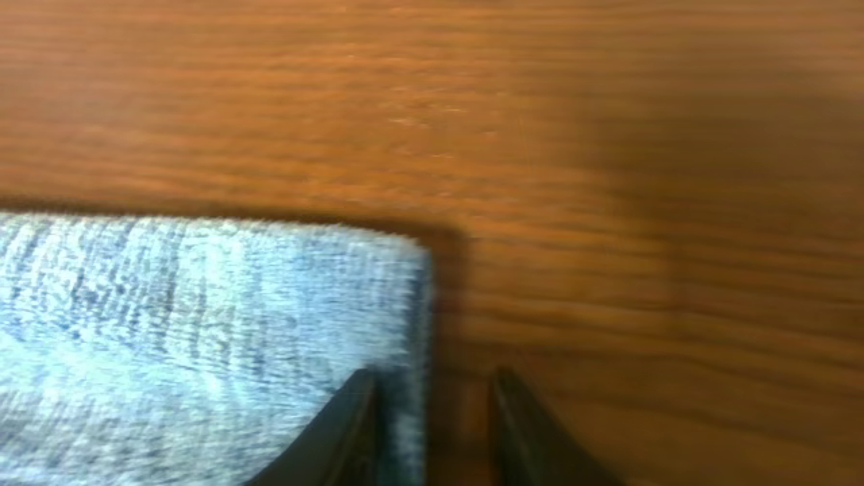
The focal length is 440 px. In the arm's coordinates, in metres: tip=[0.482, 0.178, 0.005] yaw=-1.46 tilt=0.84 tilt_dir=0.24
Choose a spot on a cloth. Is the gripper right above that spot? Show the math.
Cloth: at (191, 326)
Spot straight below the gripper: (433, 404)
Offset right in the image ≈ -0.059 m
Offset up in the image ≈ 0.017 m
Image right, in the arm's axes = (cos(yaw), sin(yaw)) = (cos(-1.46), sin(-1.46)) = (0.111, -0.994)
Image up, in the arm's axes = (-sin(yaw), cos(yaw)) = (0.994, 0.111)
Move = offset right × image right + offset up × image up = -0.059 × (0.111, -0.994) + 0.017 × (0.994, 0.111) = (0.010, 0.061) m
Goal = tip + move = (0.482, 0.178) + (0.010, 0.061) = (0.492, 0.239) m
Distance to move = √(0.010² + 0.061²) = 0.062 m
Lined up (within 0.02 m)? 0.062 ≥ 0.02, so no
